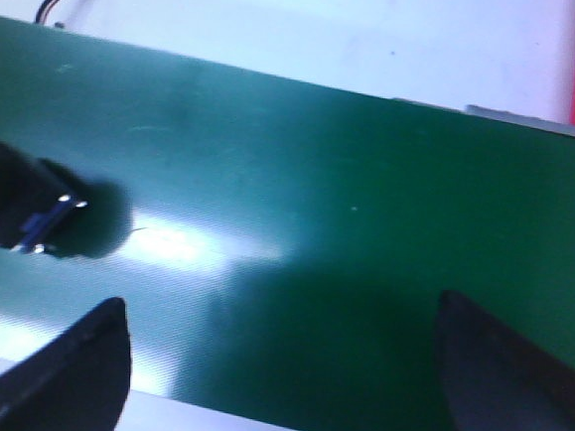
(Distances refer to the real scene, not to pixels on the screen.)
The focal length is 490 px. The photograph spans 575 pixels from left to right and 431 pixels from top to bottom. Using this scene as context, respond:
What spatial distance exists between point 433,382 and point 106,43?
0.673 feet

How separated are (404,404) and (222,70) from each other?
0.164 meters

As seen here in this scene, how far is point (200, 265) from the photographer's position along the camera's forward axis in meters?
0.210

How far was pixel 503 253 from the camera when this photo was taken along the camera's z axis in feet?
0.706

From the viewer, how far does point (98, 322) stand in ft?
0.324

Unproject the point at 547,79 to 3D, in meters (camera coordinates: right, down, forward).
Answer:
(0.158, -0.082, 0.299)

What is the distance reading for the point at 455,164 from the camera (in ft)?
0.719

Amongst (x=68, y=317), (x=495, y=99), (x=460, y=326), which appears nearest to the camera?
(x=460, y=326)

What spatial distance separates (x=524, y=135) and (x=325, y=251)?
0.104 meters

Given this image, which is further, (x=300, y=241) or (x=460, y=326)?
(x=300, y=241)

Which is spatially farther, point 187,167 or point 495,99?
point 495,99

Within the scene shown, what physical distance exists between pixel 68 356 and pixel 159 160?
0.454 feet

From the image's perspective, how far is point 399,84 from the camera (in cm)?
29.7

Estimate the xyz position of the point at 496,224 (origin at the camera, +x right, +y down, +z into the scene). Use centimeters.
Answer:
(9.1, 0.4, 21.7)

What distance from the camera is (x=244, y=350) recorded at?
206mm

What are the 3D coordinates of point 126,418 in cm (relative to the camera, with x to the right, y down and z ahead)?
(-8.7, 10.9, 26.9)

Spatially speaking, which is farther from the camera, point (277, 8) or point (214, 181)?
point (277, 8)

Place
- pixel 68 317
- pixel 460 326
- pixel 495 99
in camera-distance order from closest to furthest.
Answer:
pixel 460 326
pixel 68 317
pixel 495 99

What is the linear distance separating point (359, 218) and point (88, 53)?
0.142 meters

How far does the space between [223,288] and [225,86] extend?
9.0 cm

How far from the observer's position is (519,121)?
0.731ft

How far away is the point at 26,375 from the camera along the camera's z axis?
0.263 feet

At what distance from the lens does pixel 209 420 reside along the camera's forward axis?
0.885ft
